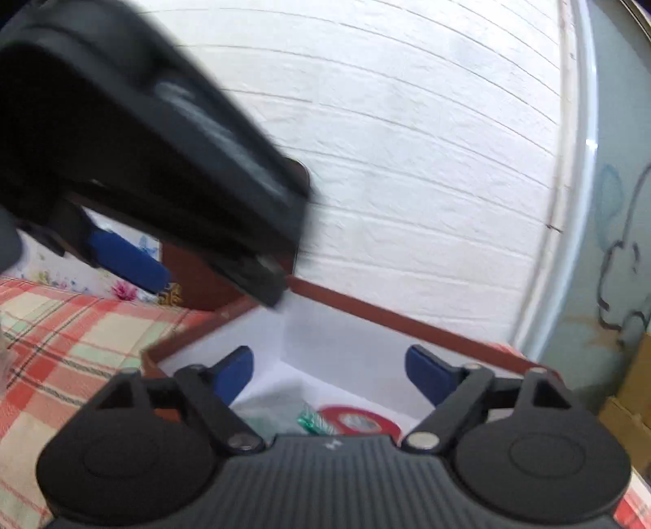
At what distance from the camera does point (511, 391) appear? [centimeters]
It's about 7.6 centimeters away.
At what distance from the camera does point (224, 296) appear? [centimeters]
It's about 40.7 centimeters away.
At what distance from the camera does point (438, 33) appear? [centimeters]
It's about 35.1 centimeters away.
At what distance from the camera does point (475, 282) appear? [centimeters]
It's about 50.4 centimeters away.
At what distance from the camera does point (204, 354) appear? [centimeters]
It's about 18.7 centimeters away.
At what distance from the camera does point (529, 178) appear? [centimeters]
It's about 45.8 centimeters away.
